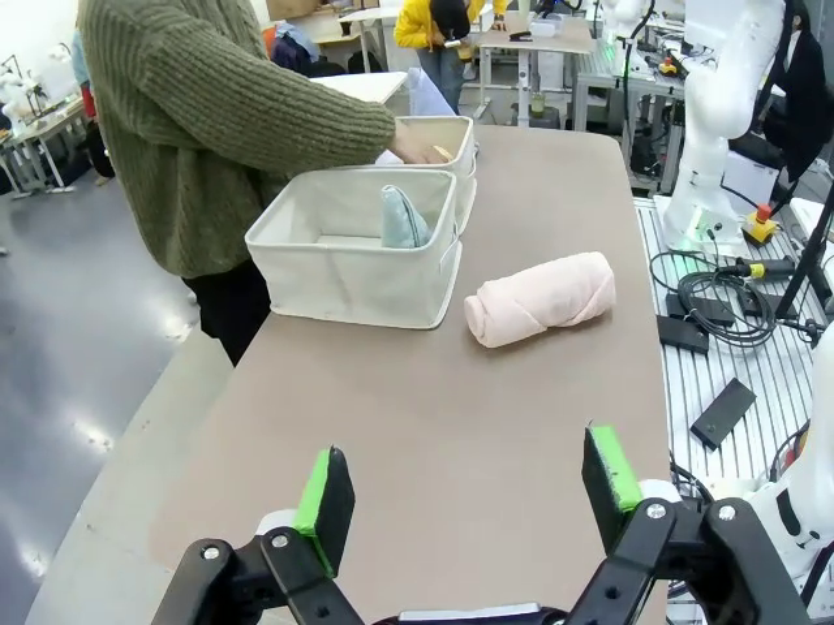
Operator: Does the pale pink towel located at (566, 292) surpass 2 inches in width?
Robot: yes
